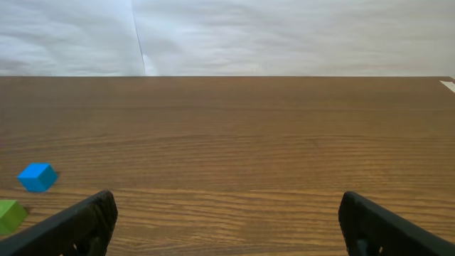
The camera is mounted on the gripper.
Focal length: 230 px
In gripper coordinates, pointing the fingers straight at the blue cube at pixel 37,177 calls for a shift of 243 mm to the left and 118 mm down.
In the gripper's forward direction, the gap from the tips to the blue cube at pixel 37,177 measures 152 mm.
